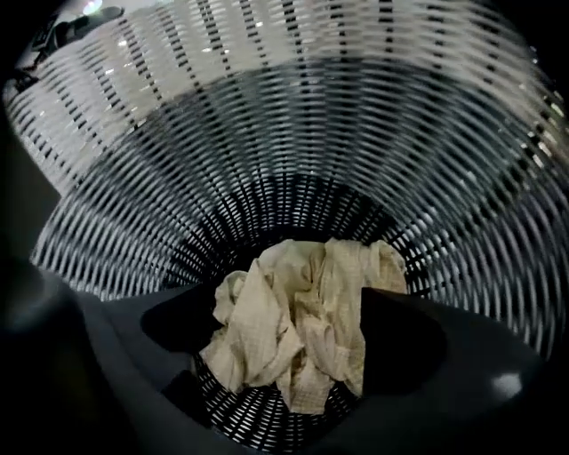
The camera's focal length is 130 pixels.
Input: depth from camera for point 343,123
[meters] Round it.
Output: 0.12 m.
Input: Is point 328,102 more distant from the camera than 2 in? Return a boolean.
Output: True
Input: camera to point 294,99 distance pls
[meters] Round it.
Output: 0.12 m.
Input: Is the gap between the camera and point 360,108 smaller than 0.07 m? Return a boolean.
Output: False
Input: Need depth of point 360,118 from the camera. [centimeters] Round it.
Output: 10 cm.
